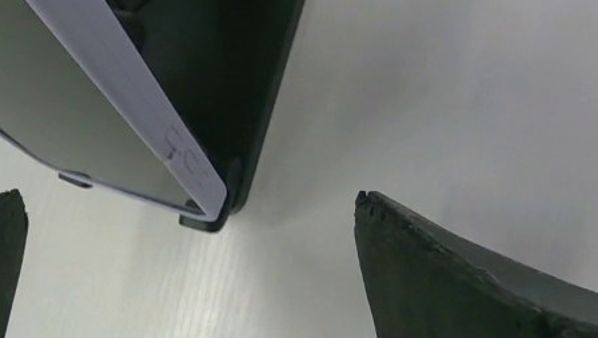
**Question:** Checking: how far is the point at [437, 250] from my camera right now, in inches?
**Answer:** 4.2 in

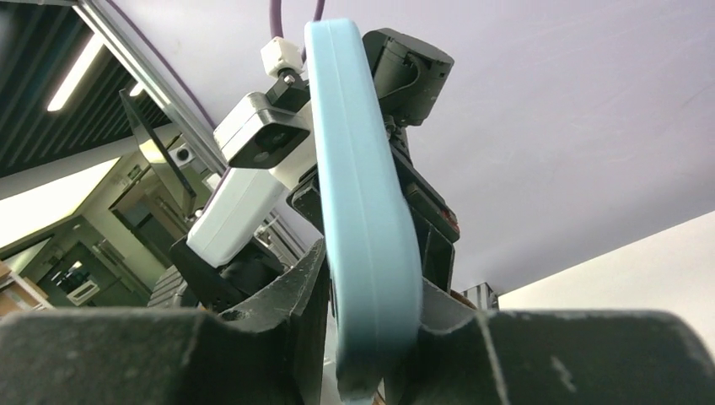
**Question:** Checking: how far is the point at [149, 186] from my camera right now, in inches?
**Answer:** 200.5 in

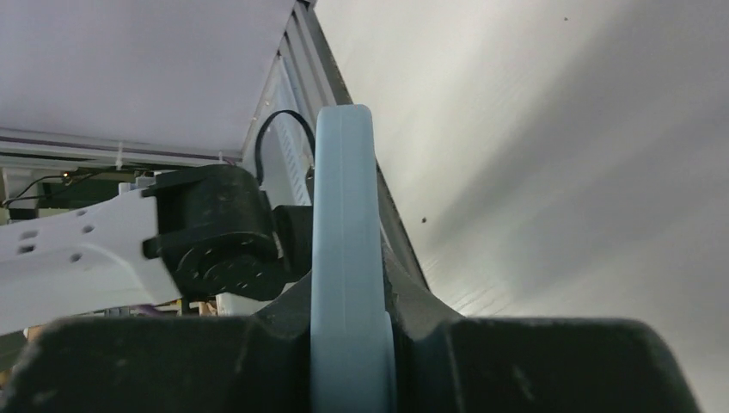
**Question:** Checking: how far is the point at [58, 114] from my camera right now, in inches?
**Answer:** 19.0 in

